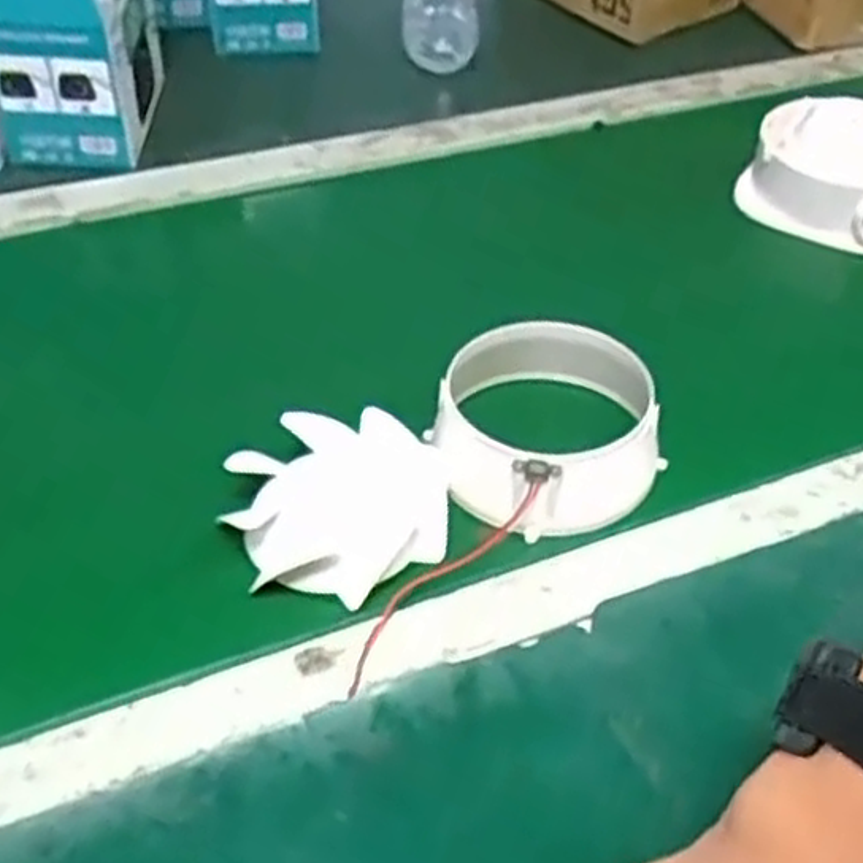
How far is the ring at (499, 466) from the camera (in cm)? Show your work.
Opposite edges: (427, 434), (658, 434)
Real size ≈ 12.7 cm
Apparent size = 658 − 427 = 231 px
Focal length ≈ 1100 px
Depth = focal length × real size ÷ apparent size = 1100 × 12.7 ÷ 231 = 60.5 cm
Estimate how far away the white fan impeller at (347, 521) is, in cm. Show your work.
Opposite edges: (217, 520), (448, 520)
Real size ≈ 11.8 cm
Apparent size = 448 − 217 = 231 px
Depth = focal length × real size ÷ apparent size = 1100 × 11.8 ÷ 231 = 56.2 cm
